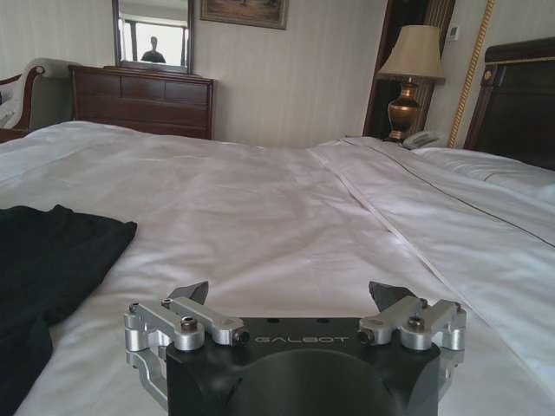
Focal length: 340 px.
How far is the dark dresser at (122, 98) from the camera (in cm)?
280.1
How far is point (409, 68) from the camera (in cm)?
209.2
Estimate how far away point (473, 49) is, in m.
1.97
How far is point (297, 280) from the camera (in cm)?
52.0
